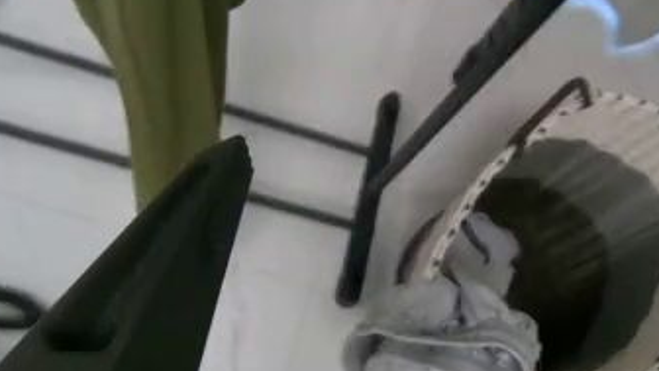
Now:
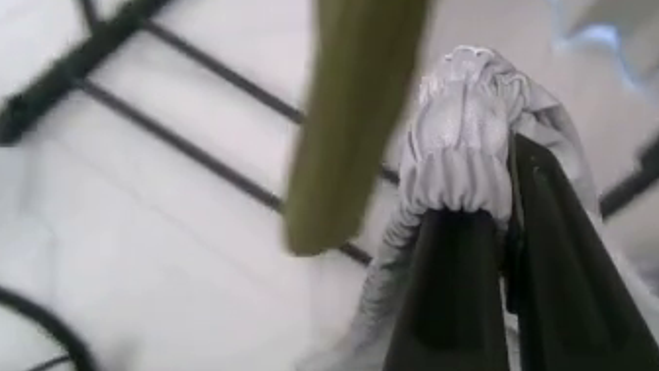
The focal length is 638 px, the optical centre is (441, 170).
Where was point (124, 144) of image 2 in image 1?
out of view
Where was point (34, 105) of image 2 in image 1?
out of view
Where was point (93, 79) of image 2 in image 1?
out of view
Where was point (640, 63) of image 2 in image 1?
out of view
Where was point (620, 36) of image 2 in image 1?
out of view
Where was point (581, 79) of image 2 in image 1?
out of view
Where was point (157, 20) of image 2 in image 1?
out of view
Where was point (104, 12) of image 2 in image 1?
out of view
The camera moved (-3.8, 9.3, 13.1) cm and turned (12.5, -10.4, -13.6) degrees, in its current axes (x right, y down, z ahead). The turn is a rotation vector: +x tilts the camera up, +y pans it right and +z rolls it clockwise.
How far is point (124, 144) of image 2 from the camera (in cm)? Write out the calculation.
Match in image 1: out of view, so can't triangulate
Depth ≈ 93.5 cm
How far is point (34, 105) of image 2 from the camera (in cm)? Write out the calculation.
Match in image 1: out of view, so can't triangulate
Depth ≈ 89.3 cm
